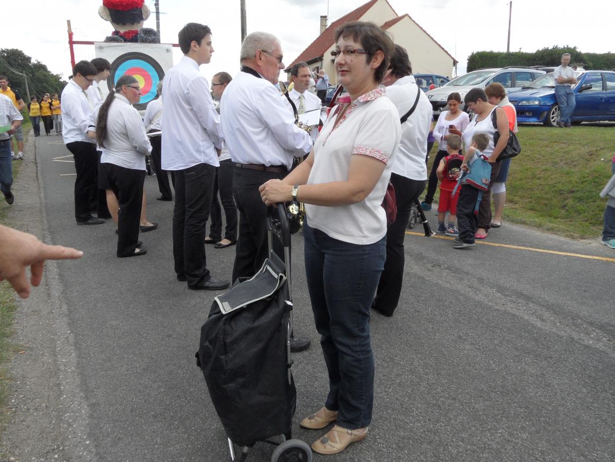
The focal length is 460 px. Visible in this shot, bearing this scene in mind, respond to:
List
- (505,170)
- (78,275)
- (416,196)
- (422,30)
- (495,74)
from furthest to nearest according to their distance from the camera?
(422,30)
(495,74)
(505,170)
(78,275)
(416,196)

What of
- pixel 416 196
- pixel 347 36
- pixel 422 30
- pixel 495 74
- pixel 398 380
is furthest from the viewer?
pixel 422 30

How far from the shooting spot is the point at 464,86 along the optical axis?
12.7 meters

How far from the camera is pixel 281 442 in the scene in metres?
2.26

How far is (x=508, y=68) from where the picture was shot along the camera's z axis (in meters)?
13.7

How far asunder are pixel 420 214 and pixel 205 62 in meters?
2.42

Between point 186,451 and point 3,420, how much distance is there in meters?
1.05

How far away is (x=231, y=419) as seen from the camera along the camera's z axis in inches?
77.4

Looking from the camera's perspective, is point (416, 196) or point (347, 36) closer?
point (347, 36)

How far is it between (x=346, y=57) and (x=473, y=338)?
2388mm

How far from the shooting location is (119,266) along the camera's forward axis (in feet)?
16.2

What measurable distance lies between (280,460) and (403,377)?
3.79 ft

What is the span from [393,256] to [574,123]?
41.0 ft

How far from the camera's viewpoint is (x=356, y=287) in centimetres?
208

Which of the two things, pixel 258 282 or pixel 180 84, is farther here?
pixel 180 84

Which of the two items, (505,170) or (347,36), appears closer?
(347,36)

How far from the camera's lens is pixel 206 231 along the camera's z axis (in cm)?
635

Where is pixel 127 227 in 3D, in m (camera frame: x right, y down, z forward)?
(-2.00, -0.04, 5.06)

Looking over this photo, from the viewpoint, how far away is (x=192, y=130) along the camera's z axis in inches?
159

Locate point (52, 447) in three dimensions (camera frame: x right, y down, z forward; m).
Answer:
(-1.28, 1.09, 2.28)

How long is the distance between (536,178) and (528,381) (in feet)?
22.0

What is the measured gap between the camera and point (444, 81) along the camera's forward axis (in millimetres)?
18815

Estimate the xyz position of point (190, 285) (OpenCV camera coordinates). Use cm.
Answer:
(-110, 51, 427)
